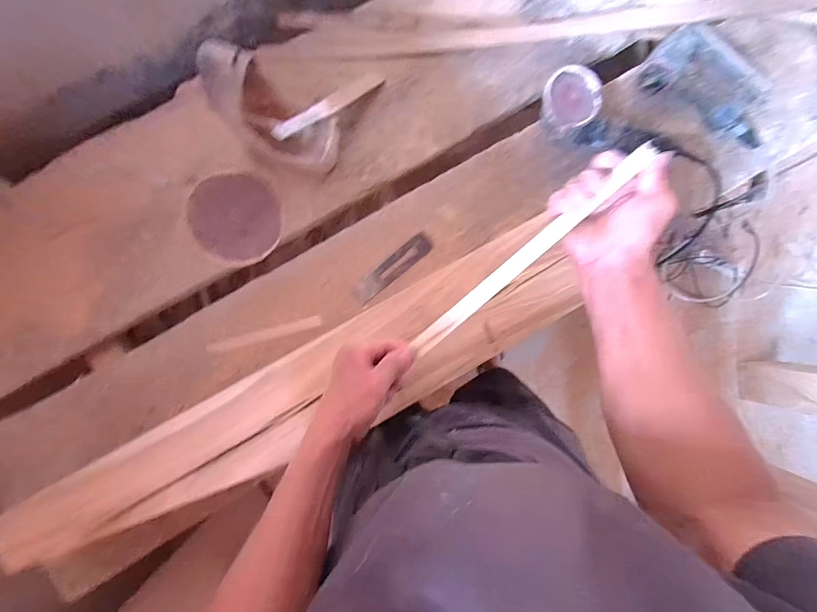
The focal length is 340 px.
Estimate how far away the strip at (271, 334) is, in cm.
63.3
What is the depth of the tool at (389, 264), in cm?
63.9
